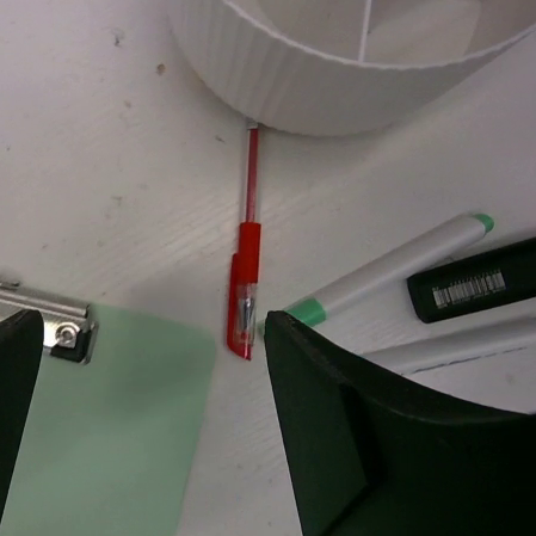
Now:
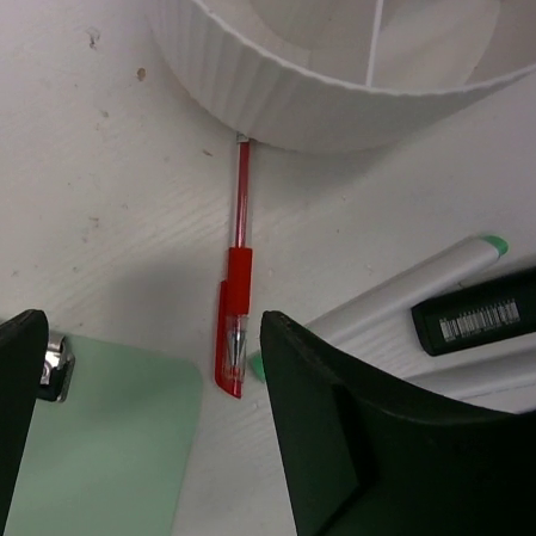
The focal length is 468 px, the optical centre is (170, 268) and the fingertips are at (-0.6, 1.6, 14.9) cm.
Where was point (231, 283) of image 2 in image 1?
[242, 256]
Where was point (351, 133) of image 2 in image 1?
[349, 111]
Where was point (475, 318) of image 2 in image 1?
[465, 286]
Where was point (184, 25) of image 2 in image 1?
[204, 17]
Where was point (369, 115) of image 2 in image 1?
[363, 91]
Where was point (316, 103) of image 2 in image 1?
[318, 81]
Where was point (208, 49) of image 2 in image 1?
[224, 37]
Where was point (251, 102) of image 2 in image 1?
[260, 85]
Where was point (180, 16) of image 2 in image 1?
[201, 8]
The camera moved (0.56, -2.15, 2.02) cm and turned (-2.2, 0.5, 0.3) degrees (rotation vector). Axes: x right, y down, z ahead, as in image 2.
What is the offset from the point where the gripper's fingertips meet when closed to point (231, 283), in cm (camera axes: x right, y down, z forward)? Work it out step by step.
In image 1: (242, 256)
Lens distortion: small
With the camera's turn undone = (242, 256) rotated by (2.2, -0.5, -0.3) degrees = (238, 238)
Shift in y = 238 - 283 = -45 px
Pixels from centre = 238 - 268 = -30 px
Depth = (focal length * move down - pixels from centre * move ahead) / shift = (468 * (-2.15) - (-30) * 2.02) / (-45) = (-1006.2 - (-60.6)) / (-45) = -945.6 / (-45) = 21.0 cm
Right of the camera = (x - centre x) * depth / focal length = (231 - 170) * 21.0 / 468 = 2.7 cm
Down from the camera = (y - centre y) * depth / focal length = (283 - 268) * 21.0 / 468 = 0.7 cm
Offset = (right, down, depth) - fingertips = (2.7, 0.7, 21.0) - (-0.6, 1.6, 14.9) = (3.3, -0.9, 6.1) cm
Would closing now pinch that exact spot? no
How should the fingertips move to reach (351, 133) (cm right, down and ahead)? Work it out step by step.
In image 1: (349, 111)
Lens distortion: small
With the camera's turn undone = (349, 111) rotated by (2.2, -0.5, -0.3) degrees = (346, 90)
Shift in y = 90 - 133 = -43 px
Pixels from centre = 90 - 268 = -178 px
Depth = (focal length * move down - pixels from centre * move ahead) / shift = (468 * (-2.15) - (-178) * 2.02) / (-43) = (-1006.2 - (-359.56)) / (-43) = -646.64 / (-43) = 15.0 cm
Right of the camera = (x - centre x) * depth / focal length = (351 - 170) * 15.0 / 468 = 5.8 cm
Down from the camera = (y - centre y) * depth / focal length = (133 - 268) * 15.0 / 468 = -4.3 cm
Offset = (right, down, depth) - fingertips = (5.8, -4.3, 15.0) - (-0.6, 1.6, 14.9) = (6.4, -5.9, 0.1) cm
Would closing now pinch that exact spot? no
